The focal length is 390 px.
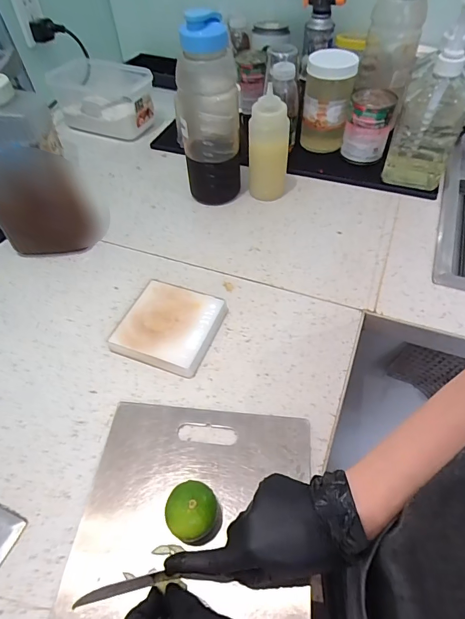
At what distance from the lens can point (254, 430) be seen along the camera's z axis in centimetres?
44.5

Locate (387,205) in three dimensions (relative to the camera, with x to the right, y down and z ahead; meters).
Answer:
(0.277, -0.186, 0.694)

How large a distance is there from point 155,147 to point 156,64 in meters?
0.41

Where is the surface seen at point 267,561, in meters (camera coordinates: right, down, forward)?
(0.028, 0.202, 0.312)

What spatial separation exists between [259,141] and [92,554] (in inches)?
22.60

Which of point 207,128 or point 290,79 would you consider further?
point 290,79

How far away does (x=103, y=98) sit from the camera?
2.899ft

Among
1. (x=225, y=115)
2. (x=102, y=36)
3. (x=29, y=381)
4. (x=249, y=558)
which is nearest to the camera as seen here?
(x=249, y=558)

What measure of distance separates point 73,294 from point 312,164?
1.623ft

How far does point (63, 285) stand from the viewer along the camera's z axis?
0.59 metres

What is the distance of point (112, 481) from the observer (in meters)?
0.41

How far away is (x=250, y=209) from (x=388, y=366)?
1.171 ft

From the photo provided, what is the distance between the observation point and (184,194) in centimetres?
71.7

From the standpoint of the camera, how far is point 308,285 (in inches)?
22.99

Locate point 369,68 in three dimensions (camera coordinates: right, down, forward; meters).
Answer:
(0.258, -0.454, 0.732)

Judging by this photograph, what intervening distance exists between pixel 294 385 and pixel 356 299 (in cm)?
17.1

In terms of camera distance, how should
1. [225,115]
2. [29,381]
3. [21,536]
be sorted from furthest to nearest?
[225,115], [29,381], [21,536]

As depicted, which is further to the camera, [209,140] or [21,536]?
[209,140]

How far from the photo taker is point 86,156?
31.23 inches

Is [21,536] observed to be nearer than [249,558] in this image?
No

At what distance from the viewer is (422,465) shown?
0.31 m

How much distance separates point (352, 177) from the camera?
2.411ft

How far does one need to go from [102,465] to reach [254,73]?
776 millimetres
